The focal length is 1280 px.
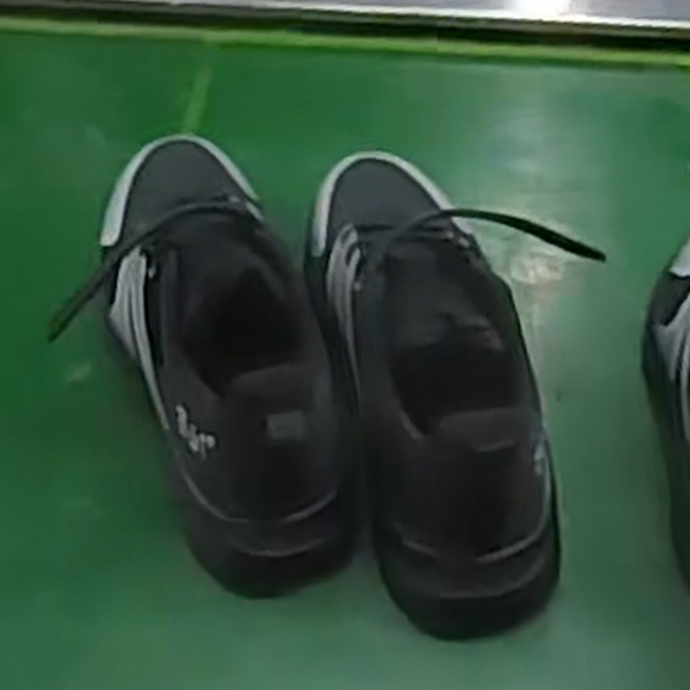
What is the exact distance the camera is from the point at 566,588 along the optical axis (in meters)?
0.613

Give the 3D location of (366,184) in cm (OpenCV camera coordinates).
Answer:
(1.2, -8.9, 70.2)

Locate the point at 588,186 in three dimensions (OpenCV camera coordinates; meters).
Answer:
(0.150, -0.098, 0.780)

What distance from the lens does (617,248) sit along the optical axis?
747mm

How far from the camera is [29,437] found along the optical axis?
0.659m

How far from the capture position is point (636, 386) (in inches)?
26.86

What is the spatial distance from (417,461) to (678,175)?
337mm

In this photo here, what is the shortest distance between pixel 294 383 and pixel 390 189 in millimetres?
211

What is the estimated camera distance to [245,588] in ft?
1.957

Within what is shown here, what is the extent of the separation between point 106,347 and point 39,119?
21.0 cm

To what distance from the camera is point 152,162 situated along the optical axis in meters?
0.723

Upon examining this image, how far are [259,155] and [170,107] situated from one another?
0.244ft

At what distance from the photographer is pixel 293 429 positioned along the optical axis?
51.9 centimetres

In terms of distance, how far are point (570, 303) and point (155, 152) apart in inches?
9.98

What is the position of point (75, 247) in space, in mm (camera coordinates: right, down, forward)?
(-159, -58, 752)

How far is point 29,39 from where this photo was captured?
34.11 inches

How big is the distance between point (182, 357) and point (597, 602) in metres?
0.225

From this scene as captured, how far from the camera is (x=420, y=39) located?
2.818 ft
